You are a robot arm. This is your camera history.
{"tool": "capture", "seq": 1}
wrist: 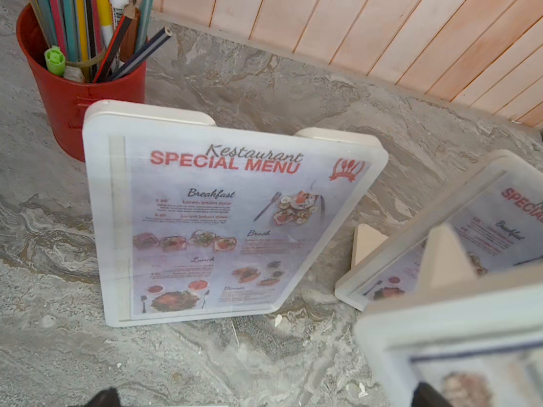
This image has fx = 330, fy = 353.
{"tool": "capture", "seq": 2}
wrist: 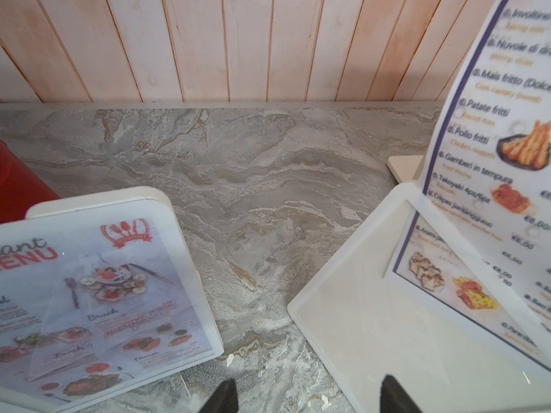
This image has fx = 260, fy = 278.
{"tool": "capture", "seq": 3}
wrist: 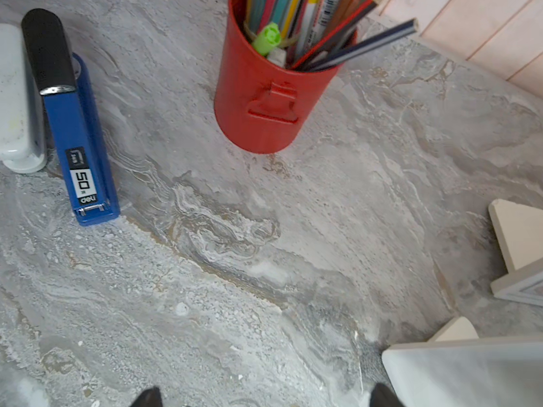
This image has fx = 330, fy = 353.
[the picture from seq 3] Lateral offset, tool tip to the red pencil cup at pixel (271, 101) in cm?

right: 0.5 centimeters

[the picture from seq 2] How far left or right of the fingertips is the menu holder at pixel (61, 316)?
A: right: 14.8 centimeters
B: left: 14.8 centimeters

B

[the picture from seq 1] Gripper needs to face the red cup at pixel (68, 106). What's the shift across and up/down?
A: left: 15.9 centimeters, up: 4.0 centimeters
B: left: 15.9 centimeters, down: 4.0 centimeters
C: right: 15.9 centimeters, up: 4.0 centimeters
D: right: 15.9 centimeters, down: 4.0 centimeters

A

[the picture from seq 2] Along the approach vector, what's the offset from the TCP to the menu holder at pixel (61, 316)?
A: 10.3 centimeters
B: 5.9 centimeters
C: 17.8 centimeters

B

